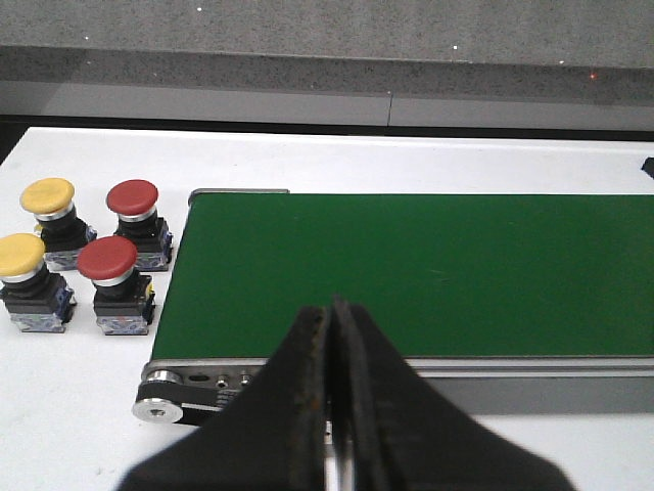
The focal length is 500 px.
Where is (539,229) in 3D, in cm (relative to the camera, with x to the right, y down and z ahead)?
(16.1, 0.5, 38.3)

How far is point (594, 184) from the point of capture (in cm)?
53.5

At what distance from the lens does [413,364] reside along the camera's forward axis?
0.989ft

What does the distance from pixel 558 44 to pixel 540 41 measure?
0.02 meters

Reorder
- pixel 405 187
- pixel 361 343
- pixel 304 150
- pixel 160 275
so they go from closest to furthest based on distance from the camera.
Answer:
pixel 361 343
pixel 160 275
pixel 405 187
pixel 304 150

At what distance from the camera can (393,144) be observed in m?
0.58

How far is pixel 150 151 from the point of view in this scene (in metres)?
0.55

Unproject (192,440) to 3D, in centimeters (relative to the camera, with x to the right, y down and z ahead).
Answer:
(-1.7, 2.8, 6.5)

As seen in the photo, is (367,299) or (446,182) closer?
(367,299)

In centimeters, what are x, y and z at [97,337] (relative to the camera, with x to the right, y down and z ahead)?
(-17.3, 8.6, 38.0)

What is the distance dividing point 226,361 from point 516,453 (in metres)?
0.25

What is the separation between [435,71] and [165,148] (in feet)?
1.00

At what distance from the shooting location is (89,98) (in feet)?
1.84

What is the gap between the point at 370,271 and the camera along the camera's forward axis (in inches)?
13.67

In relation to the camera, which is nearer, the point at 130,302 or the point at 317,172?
the point at 130,302

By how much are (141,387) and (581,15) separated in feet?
2.09

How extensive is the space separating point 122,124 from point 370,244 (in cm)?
37.1

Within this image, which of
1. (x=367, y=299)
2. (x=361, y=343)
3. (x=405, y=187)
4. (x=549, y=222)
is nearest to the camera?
(x=361, y=343)

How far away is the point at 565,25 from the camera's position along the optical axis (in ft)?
1.96

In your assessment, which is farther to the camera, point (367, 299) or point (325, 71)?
point (325, 71)

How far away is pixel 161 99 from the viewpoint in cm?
56.2

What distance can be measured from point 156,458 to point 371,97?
52.9 cm

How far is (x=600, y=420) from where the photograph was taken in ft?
1.13
